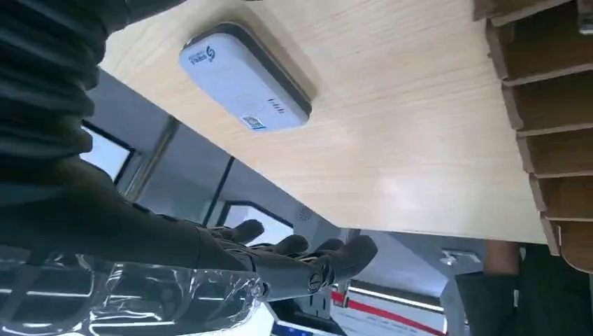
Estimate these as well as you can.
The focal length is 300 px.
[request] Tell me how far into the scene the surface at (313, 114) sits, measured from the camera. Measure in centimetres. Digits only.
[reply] 33.7
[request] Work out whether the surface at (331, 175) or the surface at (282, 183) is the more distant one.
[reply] surface at (282, 183)
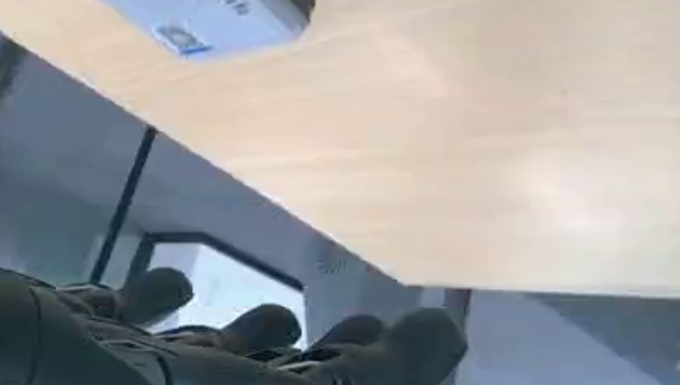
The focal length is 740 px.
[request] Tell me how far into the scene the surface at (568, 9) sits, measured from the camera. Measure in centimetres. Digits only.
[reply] 29.8
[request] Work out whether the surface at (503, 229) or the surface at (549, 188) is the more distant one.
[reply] surface at (503, 229)
